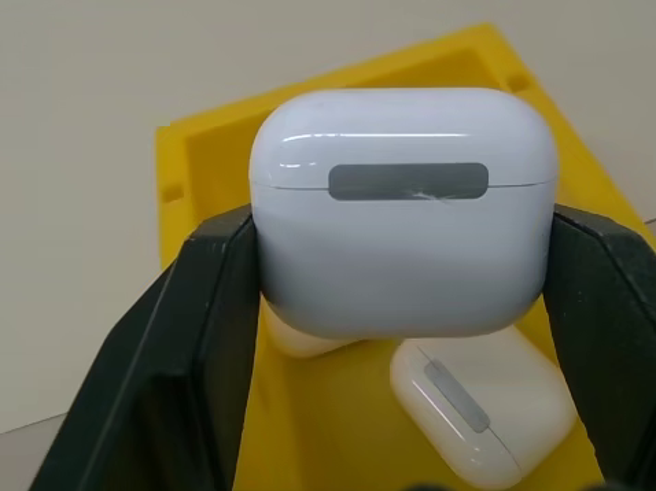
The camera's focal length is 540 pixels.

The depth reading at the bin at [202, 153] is 18.4 centimetres.
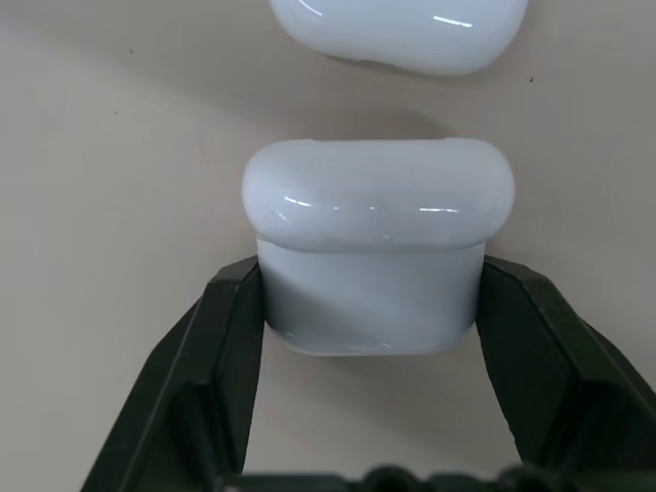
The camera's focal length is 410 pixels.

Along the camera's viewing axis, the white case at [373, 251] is 7.5 centimetres out.
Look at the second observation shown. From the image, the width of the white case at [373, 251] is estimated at 4.6 centimetres.
